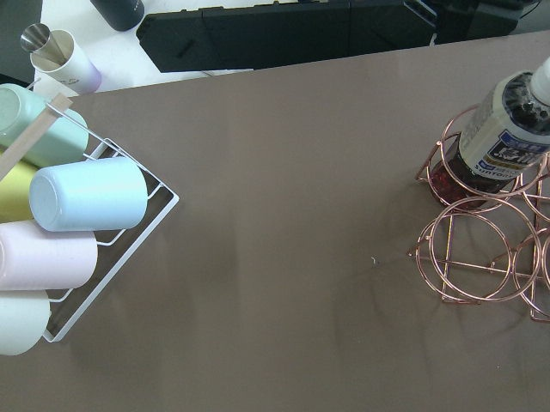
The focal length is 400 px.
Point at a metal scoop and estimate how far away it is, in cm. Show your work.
Position in the image: (39, 42)
Edge pixels: (40, 55), (50, 32)
Size in the image = sqrt((50 - 40)**2 + (55 - 32)**2) = 25 px
Actual size ~ 3.8 cm
Depth = focal length * actual size / size in the image = 400 * 3.8 / 25 = 60.8 cm
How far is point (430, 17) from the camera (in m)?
0.485
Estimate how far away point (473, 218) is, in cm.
44.4
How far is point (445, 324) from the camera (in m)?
0.425
